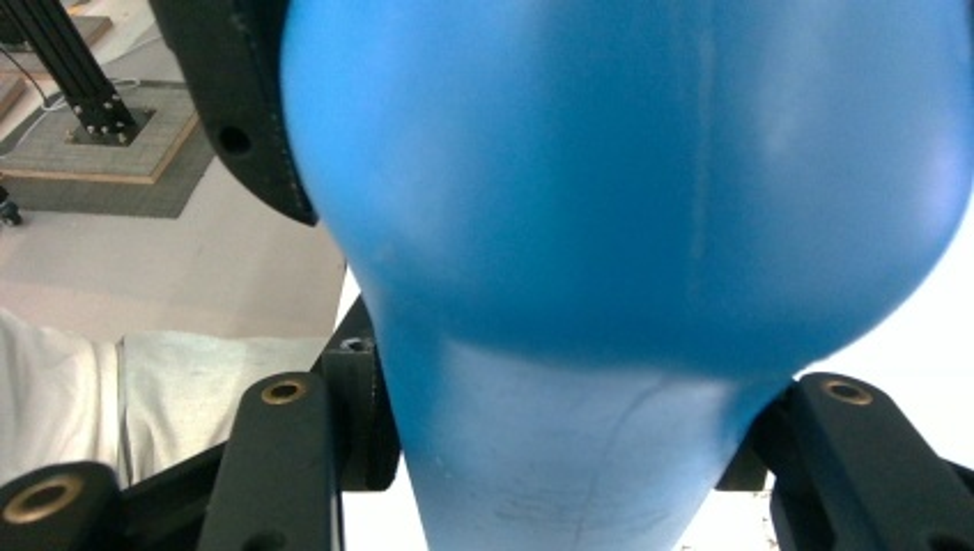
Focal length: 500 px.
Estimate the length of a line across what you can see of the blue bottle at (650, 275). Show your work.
Real size ≈ 5.4 cm
Edge pixels: (357, 275), (924, 275)
Apparent size = 924 - 357 = 567 px
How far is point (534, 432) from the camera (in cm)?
5.8
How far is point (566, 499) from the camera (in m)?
0.07
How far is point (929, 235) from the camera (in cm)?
4.4
